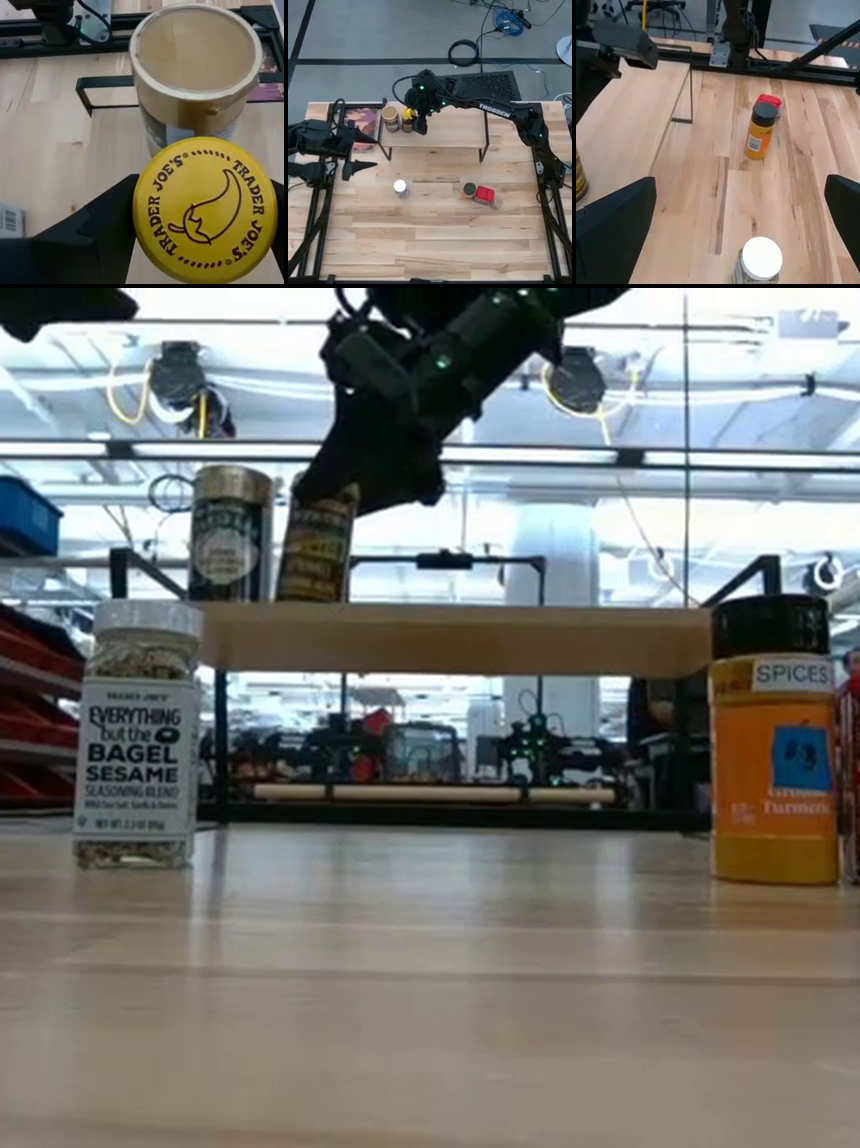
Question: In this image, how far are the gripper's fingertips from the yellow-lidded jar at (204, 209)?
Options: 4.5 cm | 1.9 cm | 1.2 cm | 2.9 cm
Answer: 2.9 cm

